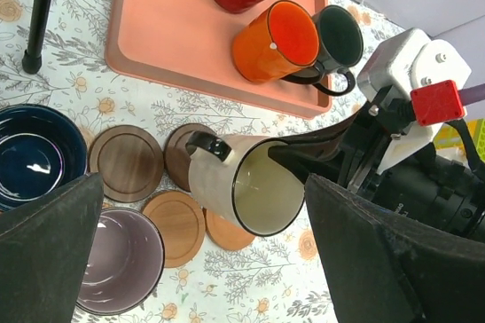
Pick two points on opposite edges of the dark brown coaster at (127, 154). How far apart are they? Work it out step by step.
Actual size ≈ 8.8 cm
Opposite edges: (107, 130), (147, 195)
Size in pixels = √((147 − 107)² + (195 − 130)²) = 76 px
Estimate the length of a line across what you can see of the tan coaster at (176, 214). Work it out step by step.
Actual size ≈ 8.8 cm
Opposite edges: (164, 192), (192, 258)
Size in pixels = √((192 − 164)² + (258 − 192)²) = 72 px
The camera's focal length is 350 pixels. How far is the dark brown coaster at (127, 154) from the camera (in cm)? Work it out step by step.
Depth = focal length × actual size ÷ size in pixels = 350 × 8.8 ÷ 76 = 40.5 cm
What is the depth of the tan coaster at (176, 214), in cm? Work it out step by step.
Depth = focal length × actual size ÷ size in pixels = 350 × 8.8 ÷ 72 = 42.8 cm
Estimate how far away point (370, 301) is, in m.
0.09
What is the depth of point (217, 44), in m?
0.48
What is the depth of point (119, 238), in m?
0.35
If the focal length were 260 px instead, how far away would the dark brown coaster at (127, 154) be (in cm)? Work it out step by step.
Depth = focal length × actual size ÷ size in pixels = 260 × 8.8 ÷ 76 = 30.1 cm
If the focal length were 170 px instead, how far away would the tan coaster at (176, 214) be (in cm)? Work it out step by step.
Depth = focal length × actual size ÷ size in pixels = 170 × 8.8 ÷ 72 = 20.8 cm
